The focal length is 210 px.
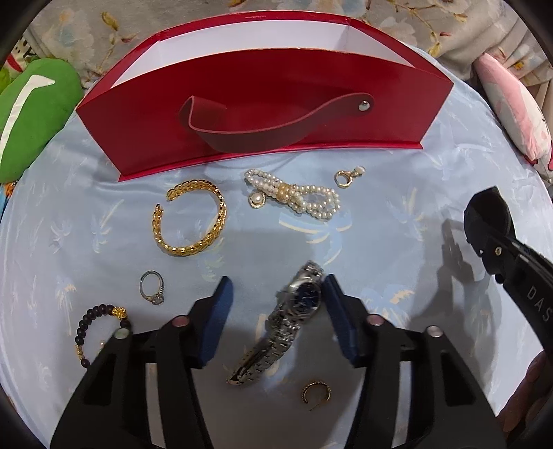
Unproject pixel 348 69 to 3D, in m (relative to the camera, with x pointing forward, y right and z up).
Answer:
(0.112, 0.050, 0.107)

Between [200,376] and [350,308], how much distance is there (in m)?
0.10

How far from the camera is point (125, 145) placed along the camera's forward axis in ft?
0.45

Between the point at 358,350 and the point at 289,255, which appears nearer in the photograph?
the point at 358,350

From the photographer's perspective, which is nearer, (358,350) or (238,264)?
(358,350)

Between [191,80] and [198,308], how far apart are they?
5.21 inches

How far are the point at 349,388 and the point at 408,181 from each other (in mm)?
173

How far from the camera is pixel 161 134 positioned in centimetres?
13.8

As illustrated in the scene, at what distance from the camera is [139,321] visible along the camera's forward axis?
11.1cm

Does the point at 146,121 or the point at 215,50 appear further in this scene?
the point at 215,50

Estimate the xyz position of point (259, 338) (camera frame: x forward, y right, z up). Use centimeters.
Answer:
(11.1, -1.0, -6.7)

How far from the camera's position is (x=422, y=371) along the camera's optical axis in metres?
0.05

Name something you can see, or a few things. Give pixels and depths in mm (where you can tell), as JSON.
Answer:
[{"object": "silver metal-band watch", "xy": [297, 304]}, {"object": "dark bead bracelet", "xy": [100, 327]}, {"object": "small gold ear cuff", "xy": [316, 392], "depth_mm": 95}, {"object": "silver ring", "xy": [151, 286]}, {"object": "red box", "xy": [262, 100], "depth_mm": 131}, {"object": "small gold charm", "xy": [347, 176], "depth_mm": 164}]

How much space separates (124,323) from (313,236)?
145mm

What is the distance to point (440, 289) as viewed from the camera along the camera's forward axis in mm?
120

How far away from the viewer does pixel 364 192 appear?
0.16 meters

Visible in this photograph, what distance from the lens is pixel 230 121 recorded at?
141 millimetres

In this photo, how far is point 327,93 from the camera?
0.427ft
